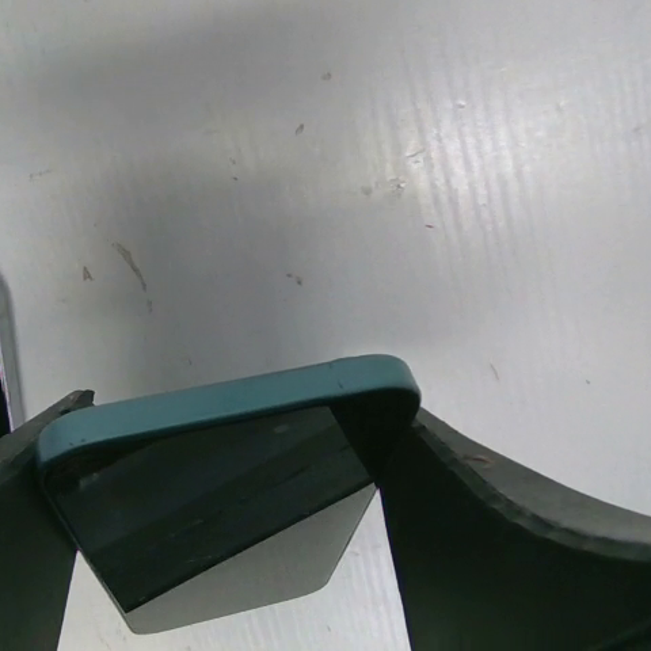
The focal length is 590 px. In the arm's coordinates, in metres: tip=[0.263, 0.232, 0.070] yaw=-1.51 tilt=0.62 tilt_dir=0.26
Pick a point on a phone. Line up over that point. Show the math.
Phone: pixel (212, 476)
Where the gripper would land: (239, 400)
Offset right in the picture ≈ 0.000 m
Offset up in the picture ≈ -0.001 m
Picture right, in the arm's axes = (cos(yaw), sin(yaw)) = (cos(-1.51), sin(-1.51)) = (0.061, -0.998)
Picture up, in the arm's axes = (-sin(yaw), cos(yaw)) = (0.998, 0.061)
Move = offset right × picture right + offset up × picture up = 0.000 × (0.061, -0.998) + (-0.001) × (0.998, 0.061) = (-0.001, 0.000) m
Target = tip + move = (0.263, 0.232) + (-0.001, 0.000) = (0.262, 0.232) m
Length of the move = √((-0.001)² + 0.000²) = 0.001 m
Lined up to begin with (within 0.02 m)? 0.001 < 0.02, so yes
